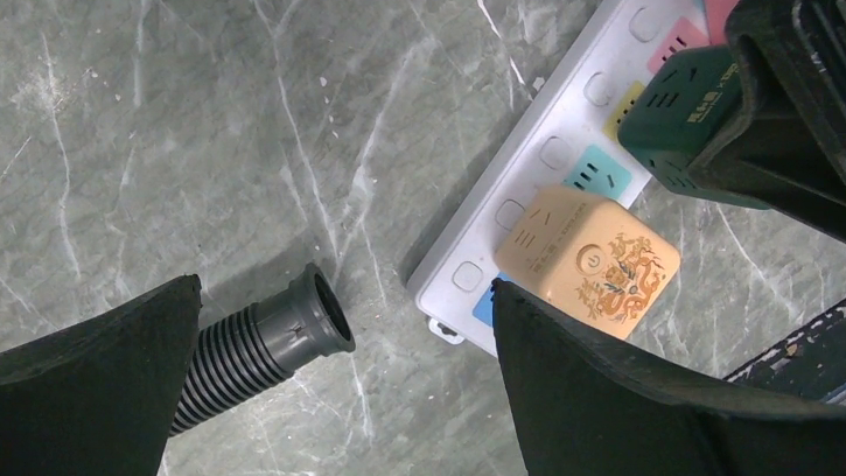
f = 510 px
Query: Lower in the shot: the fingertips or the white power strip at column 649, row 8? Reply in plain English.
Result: In the shot, the fingertips appear lower than the white power strip at column 649, row 8.
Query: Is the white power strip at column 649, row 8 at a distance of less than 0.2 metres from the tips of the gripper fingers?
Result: no
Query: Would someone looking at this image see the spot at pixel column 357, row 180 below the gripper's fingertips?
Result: No.
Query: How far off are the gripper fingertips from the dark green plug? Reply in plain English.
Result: The separation between the fingertips and the dark green plug measures 0.179 metres.
